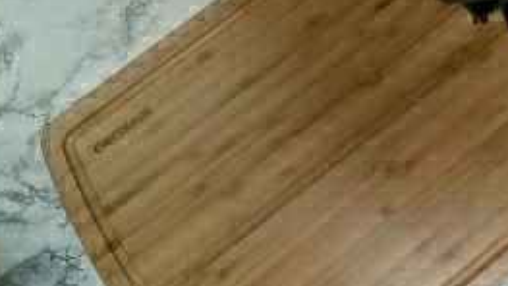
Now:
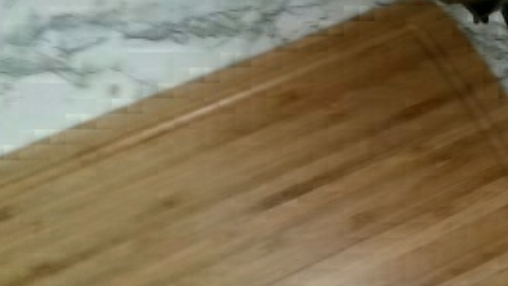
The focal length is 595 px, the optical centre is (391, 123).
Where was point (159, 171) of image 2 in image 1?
[297, 5]
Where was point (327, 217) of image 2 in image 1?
[421, 6]
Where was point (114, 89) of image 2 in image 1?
out of view
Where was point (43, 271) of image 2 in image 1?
[241, 85]
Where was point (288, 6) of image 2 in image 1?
out of view
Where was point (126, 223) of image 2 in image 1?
[286, 43]
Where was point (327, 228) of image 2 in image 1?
[423, 13]
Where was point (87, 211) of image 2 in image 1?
[257, 42]
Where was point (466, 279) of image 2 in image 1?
out of view
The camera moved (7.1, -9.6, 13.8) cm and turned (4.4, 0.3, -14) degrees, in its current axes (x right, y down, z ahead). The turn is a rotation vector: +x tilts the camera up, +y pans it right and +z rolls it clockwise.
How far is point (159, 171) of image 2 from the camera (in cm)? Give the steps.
Same point in image 1: (297, 5)
Lens distortion: small
With the camera's turn undone = (297, 5) rotated by (-4.4, -0.3, 14) degrees = (321, 32)
Parallax in x = 321 - 159 = 162 px
Pixels from centre = 321 - 391 = -70 px
Depth = (focal length × move right - pixels from centre × move ahead) / parallax = (595 × 7.1 - (-70) × 13.8) / 162 = (4224.5 - (-966)) / 162 = 5190.5 / 162 = 32.0 cm
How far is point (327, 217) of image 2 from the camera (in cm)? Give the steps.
Same point in image 1: (421, 6)
Lens distortion: small
With the camera's turn undone = (421, 6) rotated by (-4.4, -0.3, 14) degrees = (439, 63)
Parallax in y = 63 - 217 = -154 px
Pixels from centre = 63 - 123 = -60 px
Depth = (focal length × move down - pixels from centre × move ahead) / parallax = (595 × (-9.6) - (-60) × 13.8) / (-154) = (-5712 - (-828)) / (-154) = -4884 / (-154) = 31.7 cm
